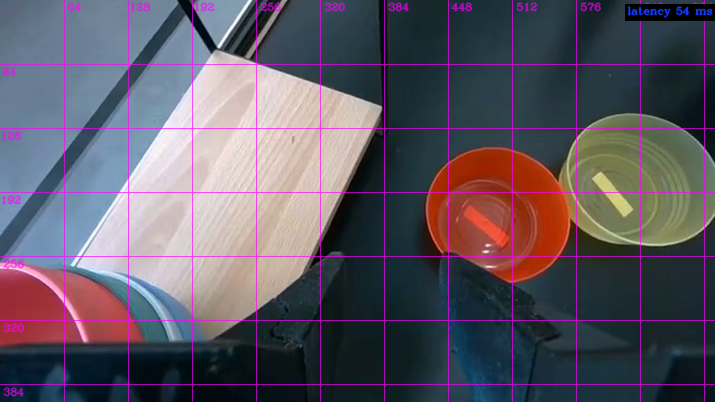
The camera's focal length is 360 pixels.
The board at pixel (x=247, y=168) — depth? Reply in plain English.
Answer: The camera sees the board at pixel (x=247, y=168) at a depth of 33.8 cm.
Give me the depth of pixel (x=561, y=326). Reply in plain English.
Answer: The estimated depth of pixel (x=561, y=326) from the camera is 6.3 cm.
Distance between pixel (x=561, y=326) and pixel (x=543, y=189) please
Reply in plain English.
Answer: The distance from pixel (x=561, y=326) to pixel (x=543, y=189) is 28.7 cm.
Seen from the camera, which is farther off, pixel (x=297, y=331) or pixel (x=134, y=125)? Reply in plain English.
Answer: Of the two, pixel (x=297, y=331) and pixel (x=134, y=125), the farther is pixel (x=134, y=125).
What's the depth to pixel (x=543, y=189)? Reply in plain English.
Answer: The scene depth at pixel (x=543, y=189) is 31.8 cm.
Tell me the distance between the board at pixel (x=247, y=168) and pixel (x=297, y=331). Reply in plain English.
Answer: The distance of the board at pixel (x=247, y=168) from pixel (x=297, y=331) is about 29.8 cm.
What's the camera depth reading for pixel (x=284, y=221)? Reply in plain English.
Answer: As far as I can tell, pixel (x=284, y=221) is 32.0 cm from the camera.
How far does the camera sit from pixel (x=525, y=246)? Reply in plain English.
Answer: Relative to the camera, pixel (x=525, y=246) sits at a depth of 33.0 cm.
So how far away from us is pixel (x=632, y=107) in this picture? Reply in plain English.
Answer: Pixel (x=632, y=107) has a depth from the camera of 36.4 cm.
